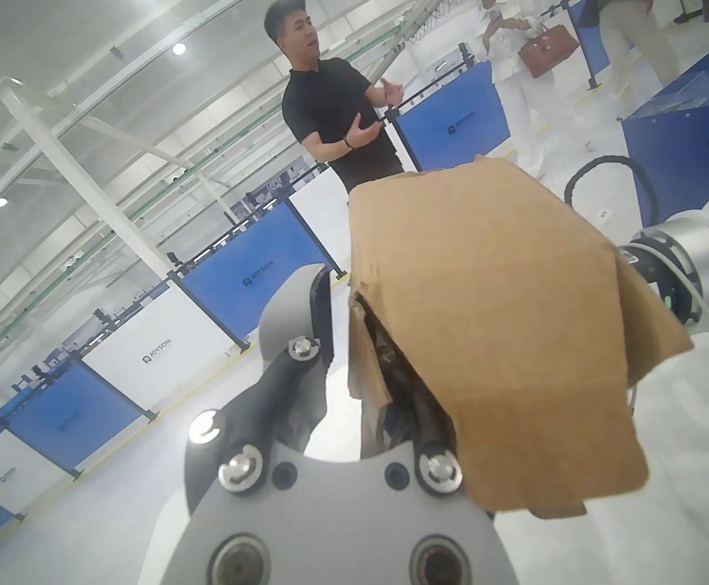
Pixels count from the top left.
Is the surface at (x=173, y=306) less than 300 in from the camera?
Yes.
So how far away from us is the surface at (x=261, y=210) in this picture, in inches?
116.5 in.
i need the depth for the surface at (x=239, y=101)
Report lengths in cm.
451.3 cm.
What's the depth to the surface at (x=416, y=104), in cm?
288.4 cm.
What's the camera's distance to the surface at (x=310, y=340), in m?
0.092 m.
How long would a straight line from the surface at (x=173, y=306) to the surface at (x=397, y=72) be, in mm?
5435 mm.
